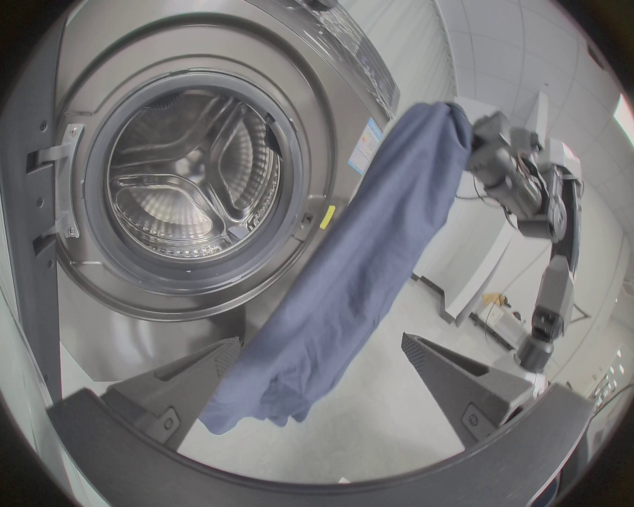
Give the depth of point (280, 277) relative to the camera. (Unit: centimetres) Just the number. 38.4
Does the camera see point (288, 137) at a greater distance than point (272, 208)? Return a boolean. False
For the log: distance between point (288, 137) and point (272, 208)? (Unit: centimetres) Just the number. 14.9
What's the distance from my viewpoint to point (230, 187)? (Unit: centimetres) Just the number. 46.8
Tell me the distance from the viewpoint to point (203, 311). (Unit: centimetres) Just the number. 28.5
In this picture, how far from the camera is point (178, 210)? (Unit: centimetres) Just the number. 38.7
